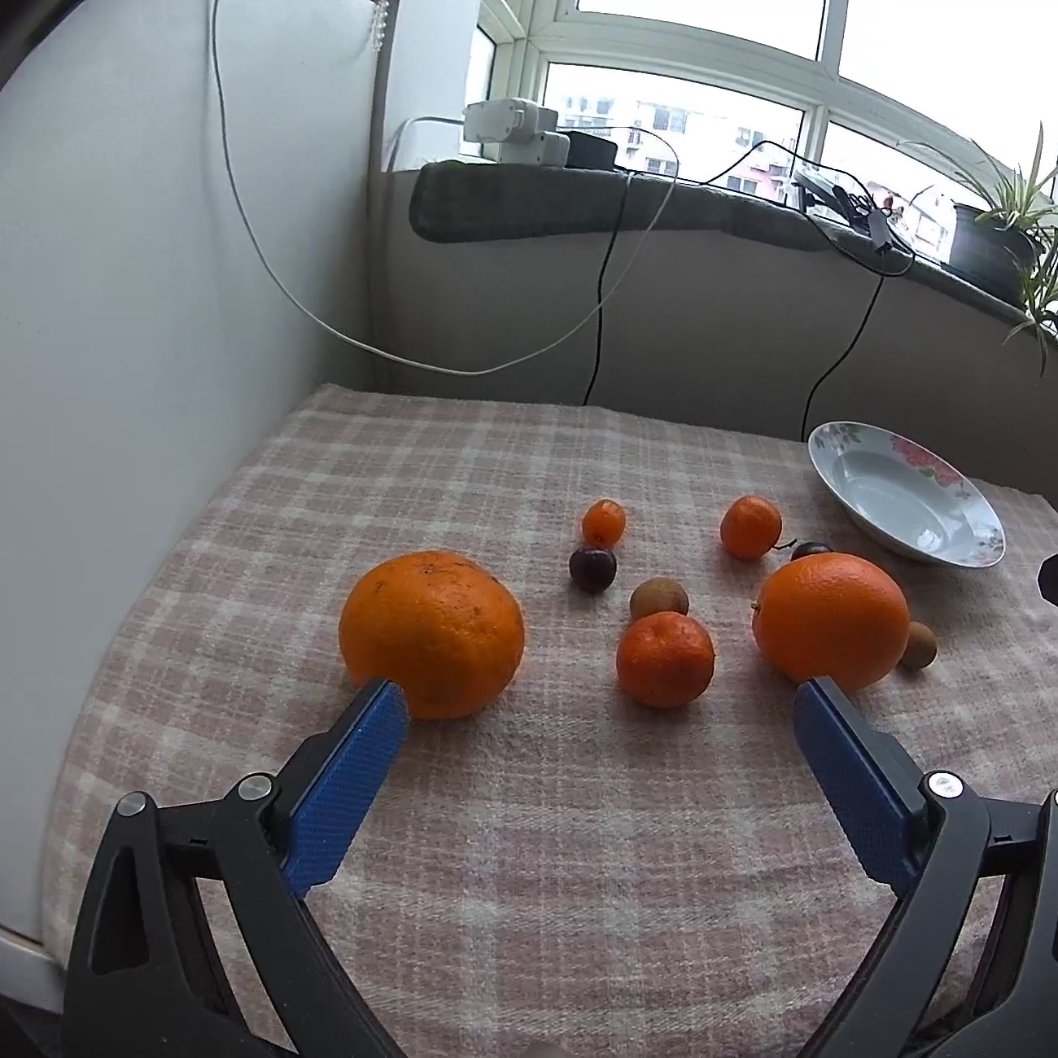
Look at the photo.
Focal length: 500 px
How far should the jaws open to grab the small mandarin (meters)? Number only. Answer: 0.040
